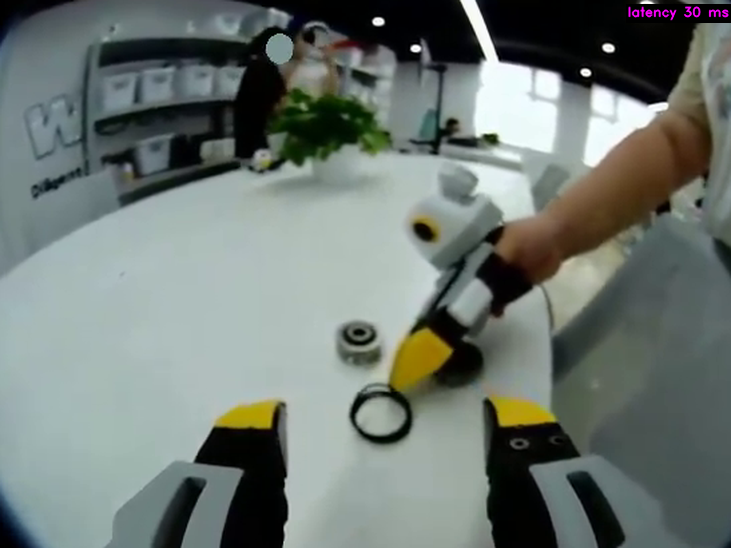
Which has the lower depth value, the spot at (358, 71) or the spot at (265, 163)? the spot at (265, 163)
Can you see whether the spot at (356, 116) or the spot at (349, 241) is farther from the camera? the spot at (356, 116)
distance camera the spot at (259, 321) approximately 11.2 inches
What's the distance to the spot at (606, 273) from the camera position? approximately 79.8 inches
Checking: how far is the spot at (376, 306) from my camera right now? approximately 12.4 inches
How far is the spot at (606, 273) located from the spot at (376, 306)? approximately 113.6 inches
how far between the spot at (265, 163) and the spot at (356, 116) approximately 19.7 inches
